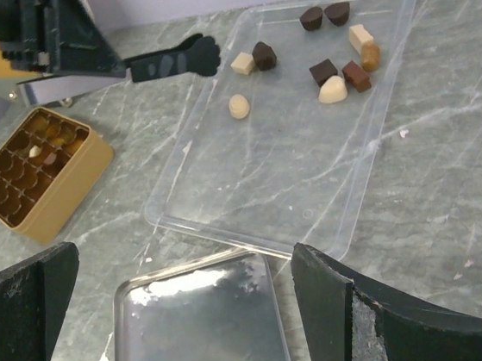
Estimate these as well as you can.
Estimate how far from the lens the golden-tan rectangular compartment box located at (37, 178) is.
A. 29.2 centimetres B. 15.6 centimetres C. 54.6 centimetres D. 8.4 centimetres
C

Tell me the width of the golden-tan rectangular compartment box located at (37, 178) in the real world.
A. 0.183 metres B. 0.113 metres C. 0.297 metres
A

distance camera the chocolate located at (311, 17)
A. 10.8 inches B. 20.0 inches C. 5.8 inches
B

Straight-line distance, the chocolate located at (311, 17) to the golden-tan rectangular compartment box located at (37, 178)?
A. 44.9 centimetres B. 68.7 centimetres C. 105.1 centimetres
A

